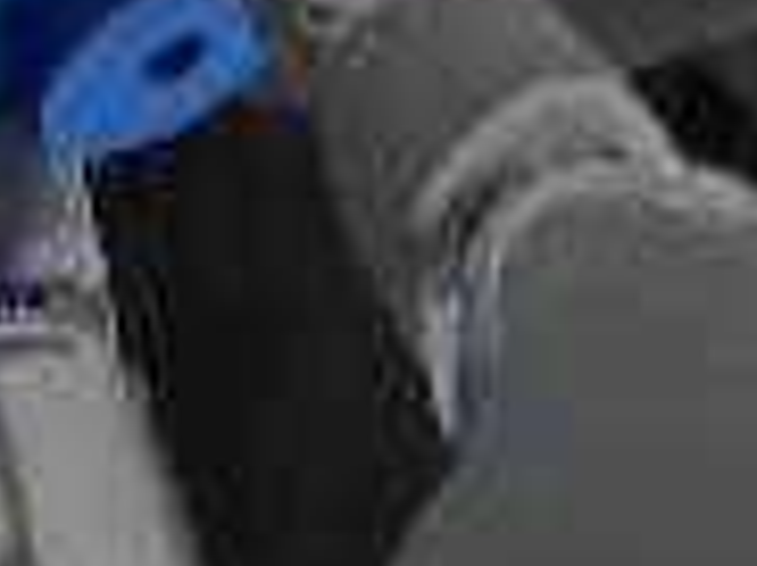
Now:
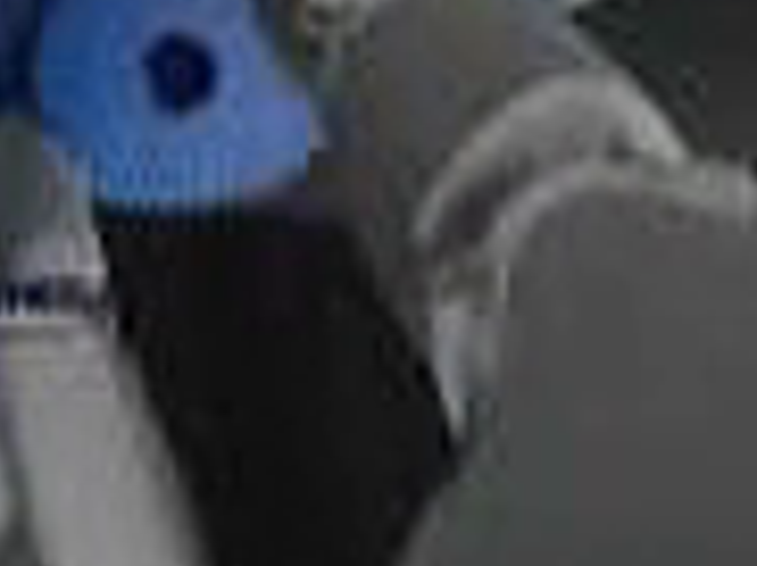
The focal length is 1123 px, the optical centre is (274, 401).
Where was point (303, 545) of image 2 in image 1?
[244, 459]
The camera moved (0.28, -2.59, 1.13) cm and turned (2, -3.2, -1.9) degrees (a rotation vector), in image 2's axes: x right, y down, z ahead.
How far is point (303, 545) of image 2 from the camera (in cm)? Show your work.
Same point in image 1: (244, 459)
Lens distortion: too large to triangulate
Depth ≈ 103.0 cm
